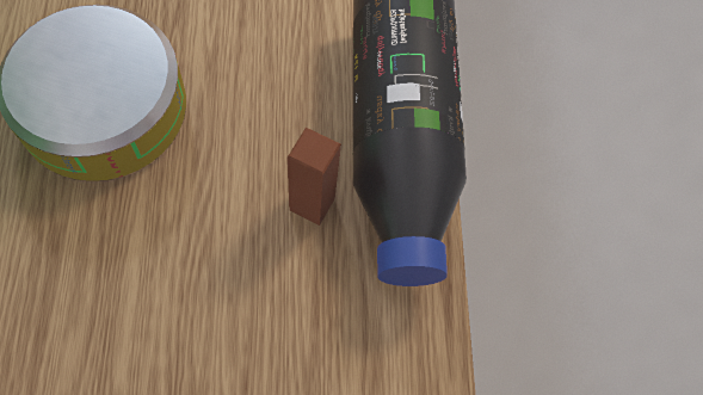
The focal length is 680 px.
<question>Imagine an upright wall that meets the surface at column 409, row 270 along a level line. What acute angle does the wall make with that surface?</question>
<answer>~2 degrees</answer>
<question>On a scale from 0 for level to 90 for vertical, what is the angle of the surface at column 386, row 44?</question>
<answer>~28 degrees</answer>
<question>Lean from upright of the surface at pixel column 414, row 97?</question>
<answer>~89 degrees</answer>
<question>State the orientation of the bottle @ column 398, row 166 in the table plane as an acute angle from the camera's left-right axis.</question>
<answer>~90 degrees</answer>
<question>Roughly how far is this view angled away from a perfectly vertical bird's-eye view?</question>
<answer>~24 degrees</answer>
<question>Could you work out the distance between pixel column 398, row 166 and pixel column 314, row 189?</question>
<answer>~4 cm</answer>
